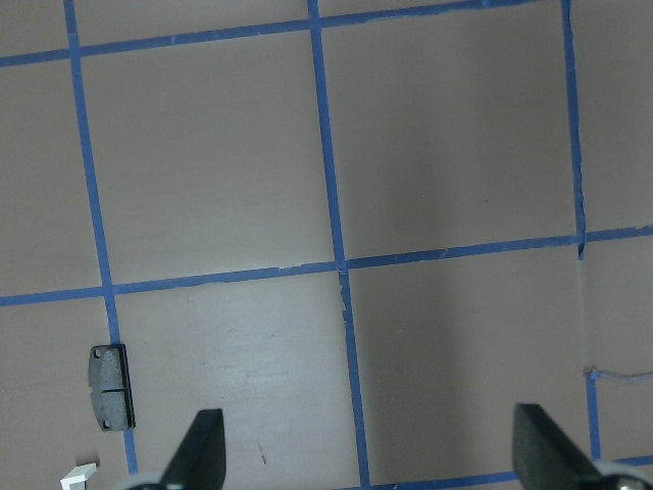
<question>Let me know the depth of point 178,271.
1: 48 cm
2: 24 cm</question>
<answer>1: 48 cm</answer>
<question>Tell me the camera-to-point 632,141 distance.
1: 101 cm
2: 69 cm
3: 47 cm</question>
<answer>3: 47 cm</answer>
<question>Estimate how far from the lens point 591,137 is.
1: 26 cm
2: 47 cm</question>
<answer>2: 47 cm</answer>
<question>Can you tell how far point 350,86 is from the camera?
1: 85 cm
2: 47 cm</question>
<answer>2: 47 cm</answer>
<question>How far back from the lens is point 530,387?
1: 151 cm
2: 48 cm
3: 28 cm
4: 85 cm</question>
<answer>2: 48 cm</answer>
